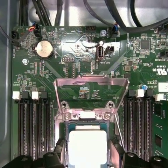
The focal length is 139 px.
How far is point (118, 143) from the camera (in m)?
0.136
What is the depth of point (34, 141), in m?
0.163
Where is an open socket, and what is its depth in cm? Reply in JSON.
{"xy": [87, 123], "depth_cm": 16.0}
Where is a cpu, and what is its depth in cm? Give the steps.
Pixel: (87, 146)
Edges: (68, 146), (107, 146)
Apparent size = 107 - 68 = 39 px
True size ~ 4.4 cm
Distance from the camera = focal length * true size / apparent size = 139 * 4.4 / 39 = 15.7 cm
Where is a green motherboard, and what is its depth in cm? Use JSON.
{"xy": [73, 46], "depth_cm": 17.0}
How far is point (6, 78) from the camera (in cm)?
15.9
